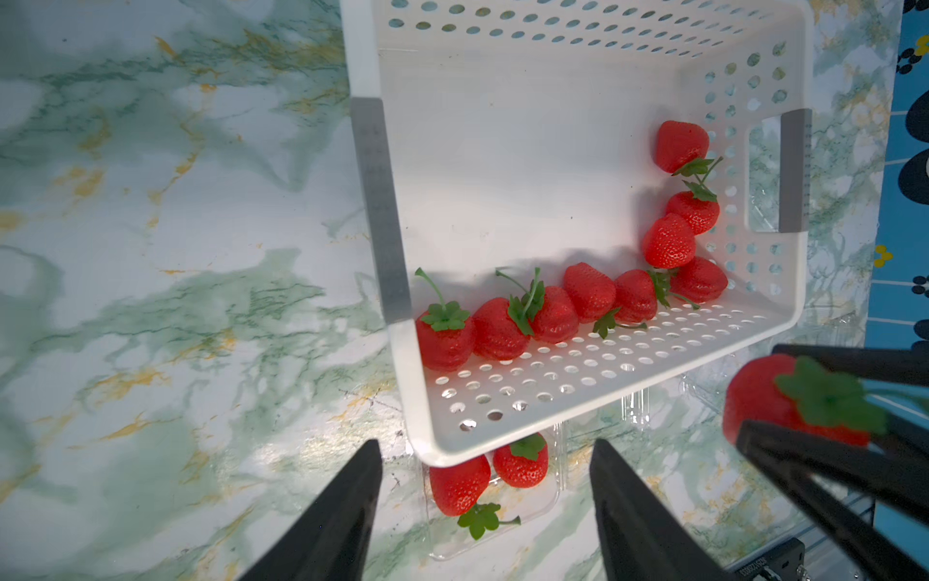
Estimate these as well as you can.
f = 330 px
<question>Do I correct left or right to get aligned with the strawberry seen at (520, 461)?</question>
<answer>Going by the photo, right.</answer>
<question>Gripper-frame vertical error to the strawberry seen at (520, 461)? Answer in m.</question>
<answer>For the arm to point straight at the strawberry seen at (520, 461), its up/down shift in the gripper's own frame is 0.12 metres down.</answer>
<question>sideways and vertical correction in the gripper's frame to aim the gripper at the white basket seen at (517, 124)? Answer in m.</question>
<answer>You'd move 0.03 metres to the right and 0.07 metres up.</answer>
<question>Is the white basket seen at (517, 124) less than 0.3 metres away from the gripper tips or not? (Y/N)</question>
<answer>Y</answer>
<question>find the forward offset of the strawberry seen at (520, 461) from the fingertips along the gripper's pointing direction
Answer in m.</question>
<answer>Approx. 0.08 metres.</answer>
